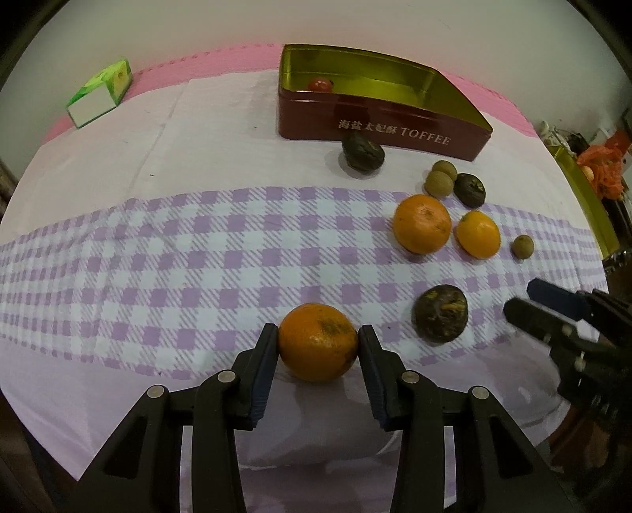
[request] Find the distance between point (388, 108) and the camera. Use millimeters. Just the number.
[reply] 173
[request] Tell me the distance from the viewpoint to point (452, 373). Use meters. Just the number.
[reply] 0.137
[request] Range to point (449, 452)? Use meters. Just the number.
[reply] 0.114
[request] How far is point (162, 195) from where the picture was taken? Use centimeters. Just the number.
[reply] 16.6
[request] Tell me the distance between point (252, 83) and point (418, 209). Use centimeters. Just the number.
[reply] 27.5
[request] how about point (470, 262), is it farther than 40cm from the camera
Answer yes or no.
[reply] No
